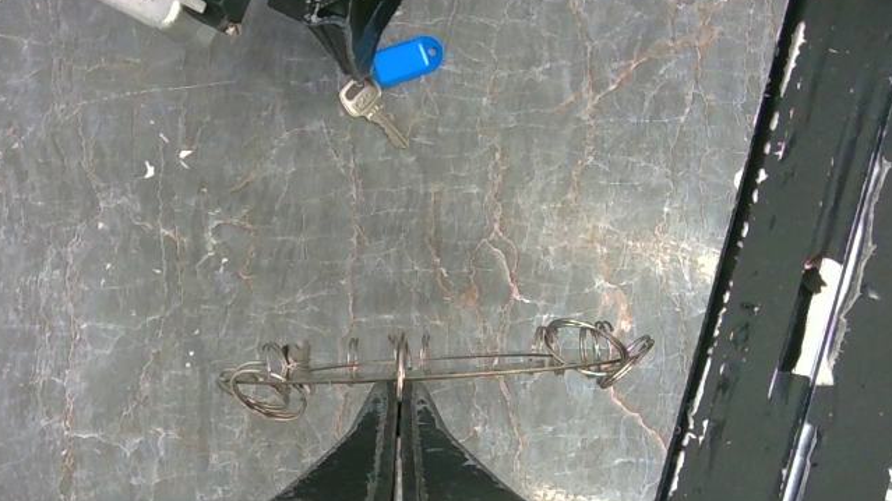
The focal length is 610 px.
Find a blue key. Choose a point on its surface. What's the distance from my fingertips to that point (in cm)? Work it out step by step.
Where the fingertips would meet: at (399, 392), depth ≈ 14.9 cm
Blue key: at (408, 60), depth ≈ 34.6 cm
Forward = object depth − fingertip depth = 34.6 − 14.9 = 19.7 cm
Right of the fingertips ≈ 0.2 cm
Down from the fingertips ≈ -16.6 cm
Total distance = √(forward² + right² + down²) = √(19.7² + 0.2² + (-16.6)²) = 25.8 cm
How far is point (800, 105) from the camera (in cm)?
35.2
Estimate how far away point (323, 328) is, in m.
0.366
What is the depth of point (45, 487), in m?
0.375
